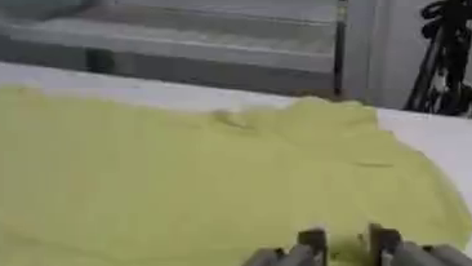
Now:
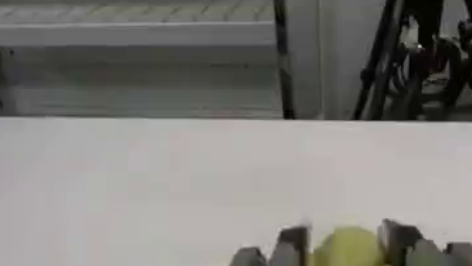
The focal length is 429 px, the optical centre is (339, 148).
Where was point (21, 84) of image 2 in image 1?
hidden
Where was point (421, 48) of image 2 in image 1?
[447, 90]
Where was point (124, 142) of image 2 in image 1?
[233, 102]
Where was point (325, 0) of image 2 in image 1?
[377, 49]
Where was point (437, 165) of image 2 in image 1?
[425, 134]
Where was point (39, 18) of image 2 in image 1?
[156, 35]
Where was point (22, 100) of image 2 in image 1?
hidden
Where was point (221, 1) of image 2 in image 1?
[293, 38]
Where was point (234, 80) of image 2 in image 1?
hidden
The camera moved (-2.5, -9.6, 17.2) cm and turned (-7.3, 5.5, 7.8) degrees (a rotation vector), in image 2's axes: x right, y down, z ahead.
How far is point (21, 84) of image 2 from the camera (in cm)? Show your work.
Match in image 1: hidden, so can't triangulate
Estimated depth: about 121.8 cm
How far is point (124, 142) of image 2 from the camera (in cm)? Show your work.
Match in image 1: (233, 102)
Lens distortion: small
With the camera's turn undone = (233, 102) rotated by (7.3, -5.5, -7.8) degrees = (176, 62)
Disparity in y = 62 - 142 = -80 px
Pixels from centre = 62 - 148 = -86 px
Depth = (focal length * move down - pixels from centre * move ahead) / disparity = (429 * (-9.6) - (-86) * 17.2) / (-80) = (-4118.4 - (-1479.2)) / (-80) = -2639.2 / (-80) = 33.0 cm
